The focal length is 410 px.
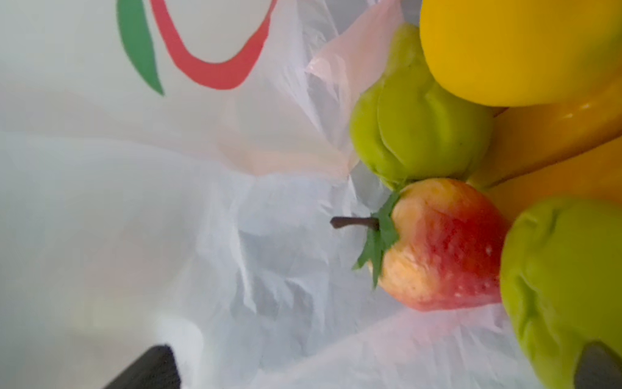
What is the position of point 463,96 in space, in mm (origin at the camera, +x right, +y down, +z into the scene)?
(55, -33, 139)

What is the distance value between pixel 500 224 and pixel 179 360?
0.217 meters

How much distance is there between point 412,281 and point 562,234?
6.3 cm

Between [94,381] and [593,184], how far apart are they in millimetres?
326

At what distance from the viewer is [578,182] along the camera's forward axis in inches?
5.37

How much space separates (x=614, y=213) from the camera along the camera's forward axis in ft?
0.360

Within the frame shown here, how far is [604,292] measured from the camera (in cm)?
10.2

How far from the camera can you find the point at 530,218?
12.1 cm

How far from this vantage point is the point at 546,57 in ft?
0.362

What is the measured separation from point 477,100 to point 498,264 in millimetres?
59

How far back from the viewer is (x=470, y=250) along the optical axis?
0.151 meters

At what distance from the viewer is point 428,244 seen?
154 mm

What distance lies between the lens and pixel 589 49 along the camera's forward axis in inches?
4.13

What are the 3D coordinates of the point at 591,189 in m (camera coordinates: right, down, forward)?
(0.099, -0.001, 0.133)

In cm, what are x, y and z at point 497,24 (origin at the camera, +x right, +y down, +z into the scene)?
(5.8, -4.9, 11.5)

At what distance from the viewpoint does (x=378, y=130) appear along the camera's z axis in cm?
17.8
